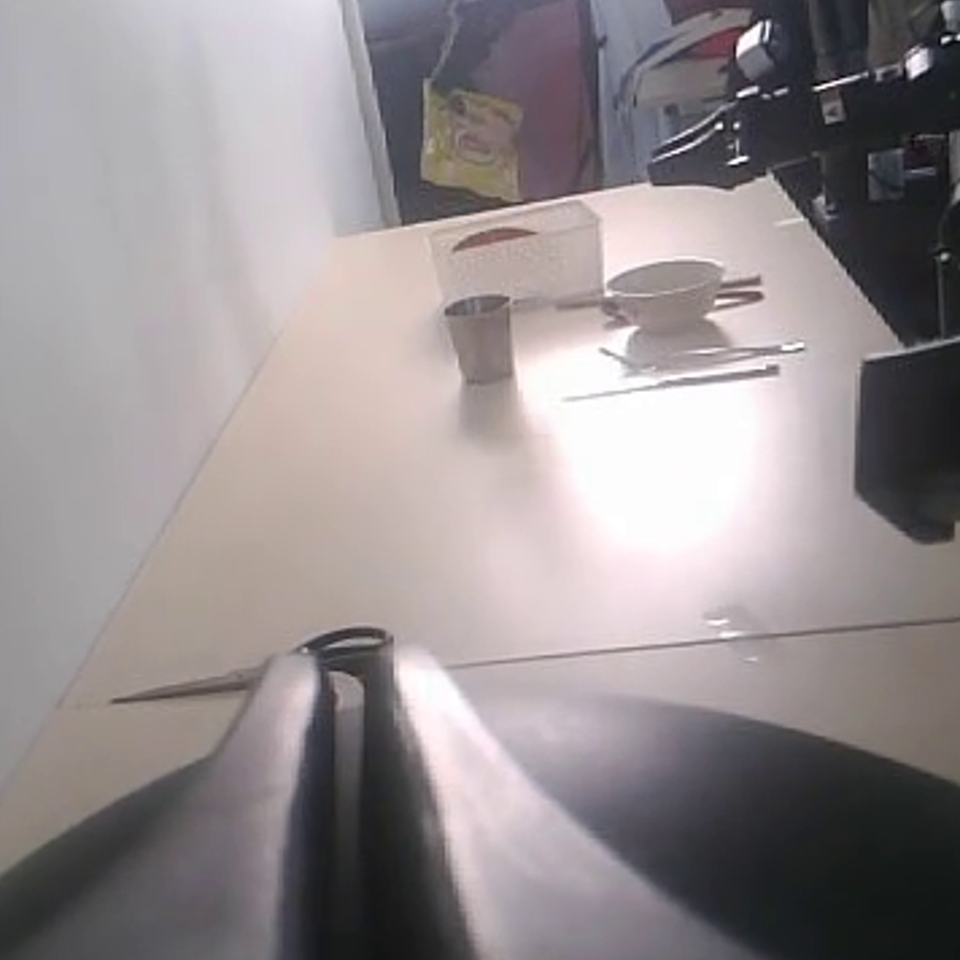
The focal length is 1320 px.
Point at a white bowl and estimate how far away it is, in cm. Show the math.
Location: (664, 295)
Opposite edges: (608, 295), (715, 295)
Span in pixels = 715 - 608 = 107 px
Real span: about 10.4 cm
Depth = focal length * real span / span in pixels = 1320 * 10.4 / 107 = 128.3 cm
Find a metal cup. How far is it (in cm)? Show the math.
Location: (478, 322)
Opposite edges: (476, 298), (488, 381)
Span in pixels = sqrt((488 - 476)^2 + (381 - 298)^2) = 84 px
Real span: about 8.1 cm
Depth = focal length * real span / span in pixels = 1320 * 8.1 / 84 = 127.3 cm
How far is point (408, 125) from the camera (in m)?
2.188
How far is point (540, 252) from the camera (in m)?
1.449
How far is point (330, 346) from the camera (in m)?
1.463
